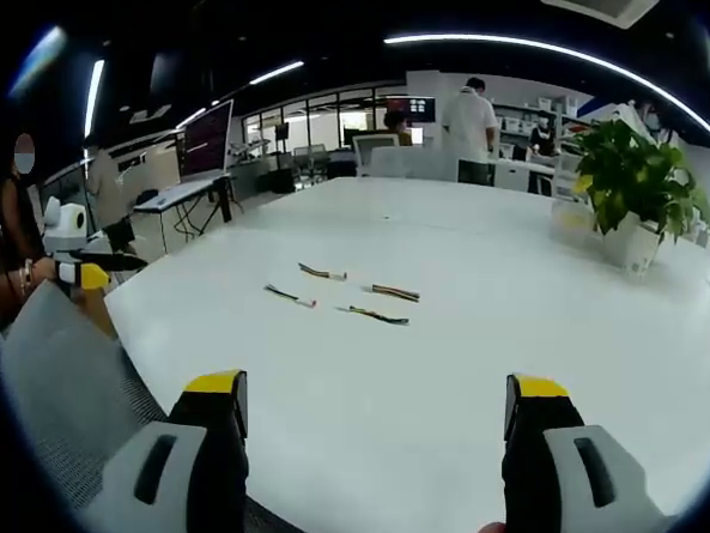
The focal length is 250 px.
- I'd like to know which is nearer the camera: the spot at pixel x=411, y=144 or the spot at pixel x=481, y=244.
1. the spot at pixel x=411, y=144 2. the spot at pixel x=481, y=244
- 2
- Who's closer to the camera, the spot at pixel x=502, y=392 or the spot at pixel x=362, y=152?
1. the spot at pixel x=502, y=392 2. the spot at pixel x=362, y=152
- 1
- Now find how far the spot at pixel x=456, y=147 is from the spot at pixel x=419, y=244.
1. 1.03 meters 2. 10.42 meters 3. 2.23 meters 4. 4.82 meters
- 3
